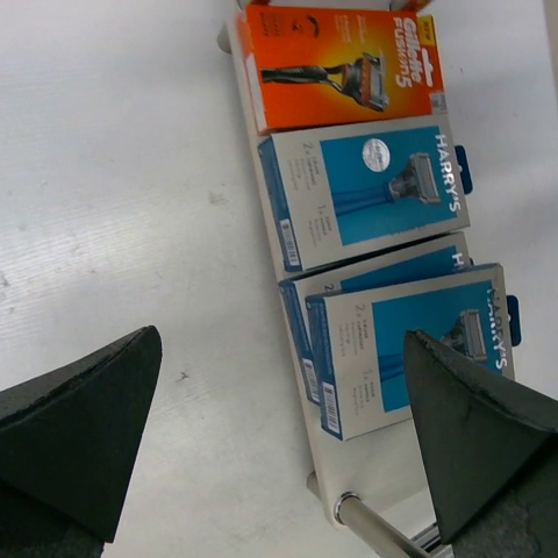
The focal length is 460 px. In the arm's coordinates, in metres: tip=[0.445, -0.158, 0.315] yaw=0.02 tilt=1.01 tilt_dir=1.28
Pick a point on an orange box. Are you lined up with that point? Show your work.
Orange box: at (326, 66)
Where the gripper would land if lowered vertically: (157, 316)
Error right in the image ≈ 0.121 m
Error up in the image ≈ 0.217 m
Image right, in the arm's axes = (cos(yaw), sin(yaw)) = (cos(0.02), sin(0.02)) = (1.000, 0.020)
Image up, in the arm's axes = (-sin(yaw), cos(yaw)) = (-0.020, 1.000)
Move = error right × image right + error up × image up = 0.121 × (1.000, 0.020) + 0.217 × (-0.020, 1.000) = (0.117, 0.219) m
Target = tip + move = (0.445, -0.158) + (0.117, 0.219) = (0.562, 0.061) m
Length of the move = √(0.117² + 0.219²) = 0.248 m
Lined up (within 0.02 m)? 0.248 ≥ 0.02, so no
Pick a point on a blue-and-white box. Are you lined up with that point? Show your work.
Blue-and-white box: at (356, 191)
Where the gripper would land if lowered vertically: (157, 316)
Error right in the image ≈ 0.148 m
Error up in the image ≈ 0.110 m
Image right, in the arm's axes = (cos(yaw), sin(yaw)) = (cos(0.02), sin(0.02)) = (1.000, 0.020)
Image up, in the arm's axes = (-sin(yaw), cos(yaw)) = (-0.020, 1.000)
Move = error right × image right + error up × image up = 0.148 × (1.000, 0.020) + 0.110 × (-0.020, 1.000) = (0.146, 0.113) m
Target = tip + move = (0.445, -0.158) + (0.146, 0.113) = (0.591, -0.045) m
Length of the move = √(0.146² + 0.113²) = 0.185 m
Lined up (within 0.02 m)? 0.185 ≥ 0.02, so no
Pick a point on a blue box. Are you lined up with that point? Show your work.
Blue box: at (434, 258)
Where the gripper would land if lowered vertically: (157, 316)
Error right in the image ≈ 0.235 m
Error up in the image ≈ 0.056 m
Image right, in the arm's axes = (cos(yaw), sin(yaw)) = (cos(0.02), sin(0.02)) = (1.000, 0.020)
Image up, in the arm's axes = (-sin(yaw), cos(yaw)) = (-0.020, 1.000)
Move = error right × image right + error up × image up = 0.235 × (1.000, 0.020) + 0.056 × (-0.020, 1.000) = (0.234, 0.061) m
Target = tip + move = (0.445, -0.158) + (0.234, 0.061) = (0.679, -0.097) m
Length of the move = √(0.234² + 0.061²) = 0.242 m
Lined up (within 0.02 m)? 0.242 ≥ 0.02, so no
